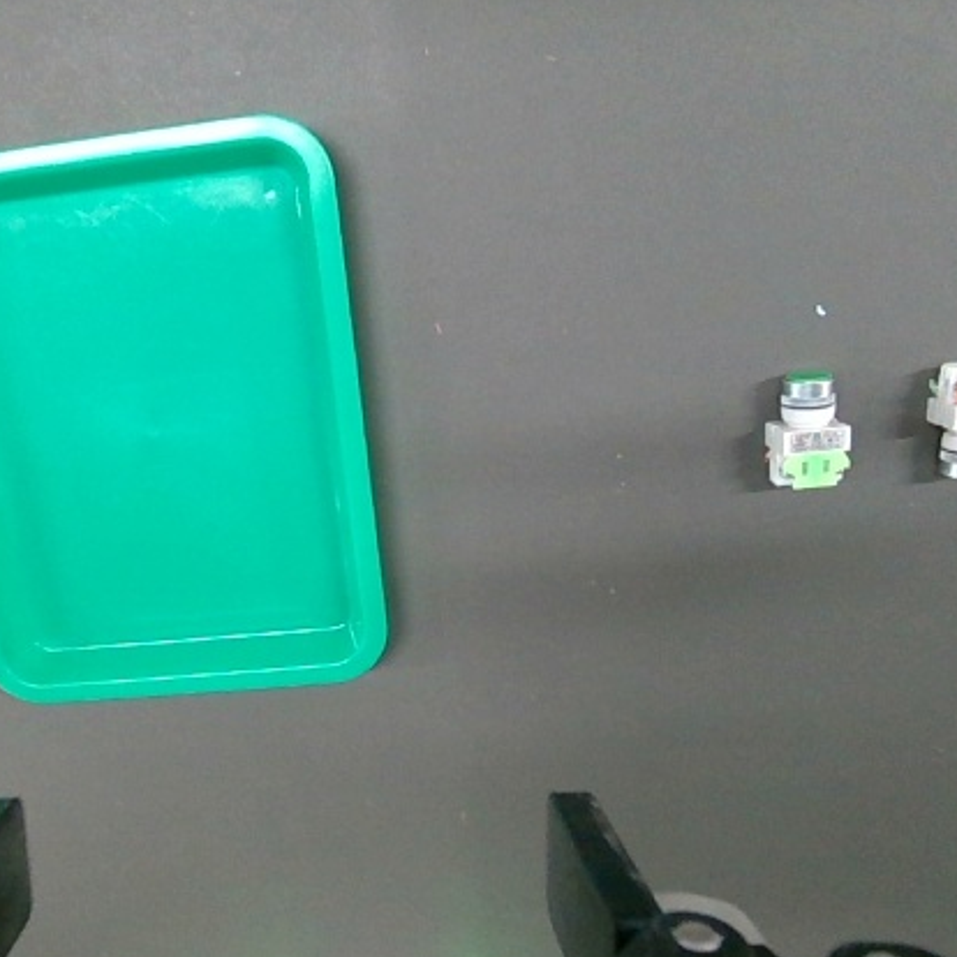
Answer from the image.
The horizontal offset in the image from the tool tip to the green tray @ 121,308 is 12.3 cm left.
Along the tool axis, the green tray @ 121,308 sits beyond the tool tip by 37.7 cm.
